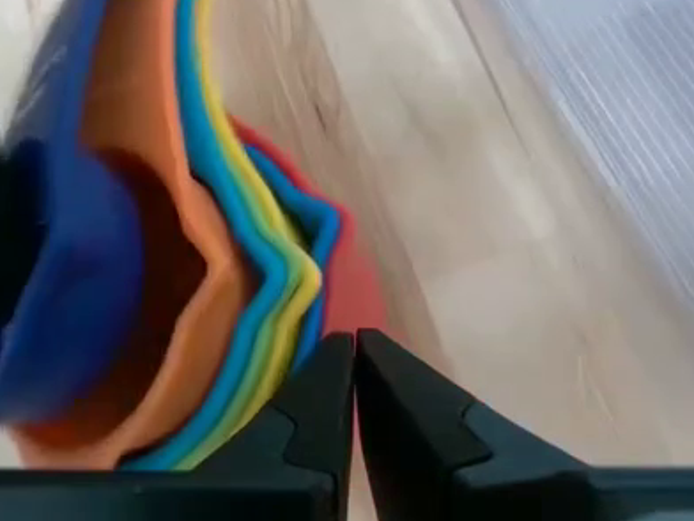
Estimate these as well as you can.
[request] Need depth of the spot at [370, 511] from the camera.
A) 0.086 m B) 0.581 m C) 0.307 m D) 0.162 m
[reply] D)
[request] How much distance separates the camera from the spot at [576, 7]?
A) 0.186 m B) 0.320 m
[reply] A)
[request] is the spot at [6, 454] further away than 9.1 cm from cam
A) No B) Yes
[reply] B)
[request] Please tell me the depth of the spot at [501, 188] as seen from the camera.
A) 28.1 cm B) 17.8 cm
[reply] B)
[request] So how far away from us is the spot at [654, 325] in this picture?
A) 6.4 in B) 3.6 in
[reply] A)
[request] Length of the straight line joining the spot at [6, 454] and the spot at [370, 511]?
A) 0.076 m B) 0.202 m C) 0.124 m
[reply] C)
